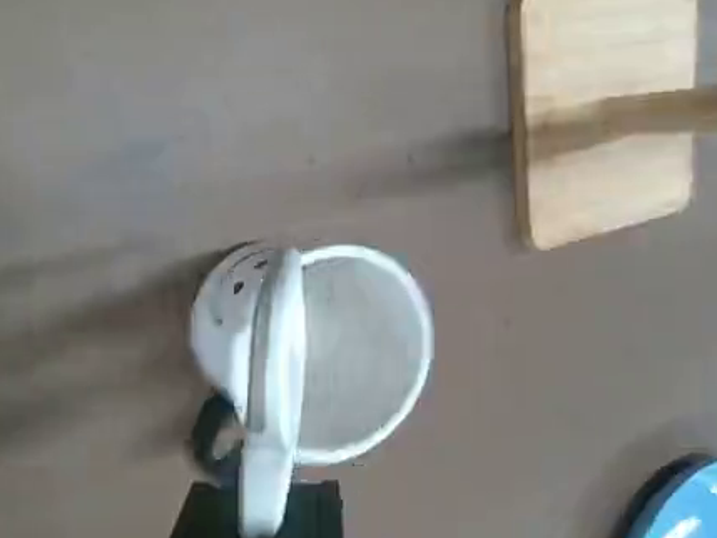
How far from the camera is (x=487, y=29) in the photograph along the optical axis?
1.318 ft

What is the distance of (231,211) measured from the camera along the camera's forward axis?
1.096 feet

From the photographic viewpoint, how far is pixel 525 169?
1.384 ft

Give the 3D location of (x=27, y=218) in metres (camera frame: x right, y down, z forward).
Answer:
(-0.151, -0.023, 0.285)

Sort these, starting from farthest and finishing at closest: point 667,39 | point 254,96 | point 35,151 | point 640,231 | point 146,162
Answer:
point 640,231 → point 667,39 → point 254,96 → point 146,162 → point 35,151

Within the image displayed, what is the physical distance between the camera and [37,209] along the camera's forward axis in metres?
0.286

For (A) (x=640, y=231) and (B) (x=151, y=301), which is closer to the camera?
(B) (x=151, y=301)

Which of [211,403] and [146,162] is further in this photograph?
[211,403]

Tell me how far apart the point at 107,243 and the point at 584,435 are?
0.380 m

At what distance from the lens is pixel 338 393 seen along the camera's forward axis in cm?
31.2

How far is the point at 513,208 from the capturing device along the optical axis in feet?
1.420

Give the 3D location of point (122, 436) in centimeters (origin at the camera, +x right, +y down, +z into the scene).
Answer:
(-12.1, 8.7, 31.9)

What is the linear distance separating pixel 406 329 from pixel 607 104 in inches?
9.40

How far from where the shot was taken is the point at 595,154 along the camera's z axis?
1.468 feet

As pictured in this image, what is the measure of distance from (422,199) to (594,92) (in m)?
0.142

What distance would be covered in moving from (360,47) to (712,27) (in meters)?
0.301

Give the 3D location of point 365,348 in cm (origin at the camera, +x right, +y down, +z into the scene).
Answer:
(0.3, 3.9, 31.2)

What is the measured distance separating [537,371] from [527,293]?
0.197 feet

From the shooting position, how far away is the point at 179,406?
0.333 m

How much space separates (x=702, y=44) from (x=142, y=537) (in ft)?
1.669

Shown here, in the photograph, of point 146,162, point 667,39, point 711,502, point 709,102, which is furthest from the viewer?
point 711,502

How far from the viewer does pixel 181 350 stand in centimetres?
32.9
